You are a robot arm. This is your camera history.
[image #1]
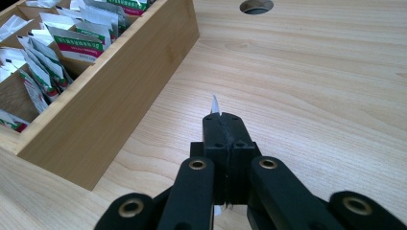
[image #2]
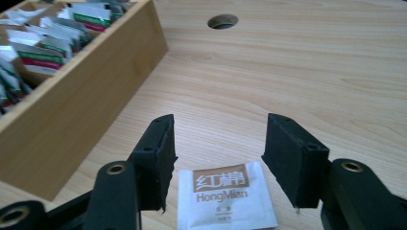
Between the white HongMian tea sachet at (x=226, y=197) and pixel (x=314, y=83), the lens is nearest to the white HongMian tea sachet at (x=226, y=197).
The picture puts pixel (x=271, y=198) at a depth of 15.6 centimetres.
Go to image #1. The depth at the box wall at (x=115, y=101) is 18.2 centimetres.
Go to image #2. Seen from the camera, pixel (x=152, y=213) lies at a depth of 16.3 centimetres.
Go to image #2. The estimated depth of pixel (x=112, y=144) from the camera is 21.2 centimetres.
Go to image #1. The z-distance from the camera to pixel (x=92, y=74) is 15.7 centimetres.
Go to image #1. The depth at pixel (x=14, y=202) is 18.8 centimetres.
